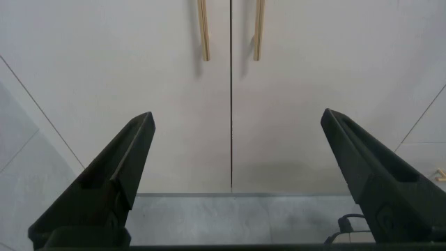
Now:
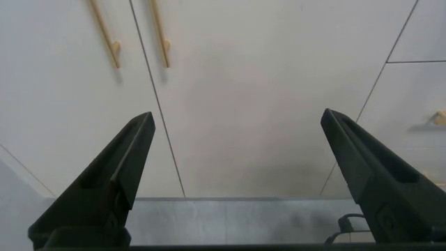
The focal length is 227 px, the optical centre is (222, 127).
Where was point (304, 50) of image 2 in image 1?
[387, 46]
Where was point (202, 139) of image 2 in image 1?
[264, 134]
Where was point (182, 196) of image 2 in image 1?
[227, 191]
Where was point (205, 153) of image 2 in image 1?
[263, 147]
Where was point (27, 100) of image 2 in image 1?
[102, 94]
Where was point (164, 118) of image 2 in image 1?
[234, 113]
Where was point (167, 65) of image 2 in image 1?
[258, 60]
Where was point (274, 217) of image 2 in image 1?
[313, 212]
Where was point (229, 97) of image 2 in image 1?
[303, 92]
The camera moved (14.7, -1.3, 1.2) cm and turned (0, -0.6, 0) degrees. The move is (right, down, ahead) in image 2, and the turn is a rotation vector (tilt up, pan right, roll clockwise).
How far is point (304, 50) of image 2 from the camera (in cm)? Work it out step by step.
In image 1: (387, 46)
Lens distortion: small
Without the rotation = (387, 46) rotated by (0, 0.6, 0) degrees = (391, 45)
Parallax in x = 391 - 304 = 87 px
Pixels from centre = 391 - 222 = 169 px
Depth = (focal length × move right - pixels from centre × move ahead) / parallax = (227 × 14.7 - 169 × 1.2) / 87 = (3336.9 - 202.8) / 87 = 3134.1 / 87 = 36.0 cm
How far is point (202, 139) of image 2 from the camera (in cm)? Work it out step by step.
In image 1: (264, 134)
Lens distortion: small
Without the rotation = (264, 134) rotated by (0, 0.6, 0) degrees = (266, 134)
Parallax in x = 266 - 202 = 64 px
Pixels from centre = 266 - 222 = 44 px
Depth = (focal length × move right - pixels from centre × move ahead) / parallax = (227 × 14.7 - 44 × 1.2) / 64 = (3336.9 - 52.8) / 64 = 3284.1 / 64 = 51.3 cm
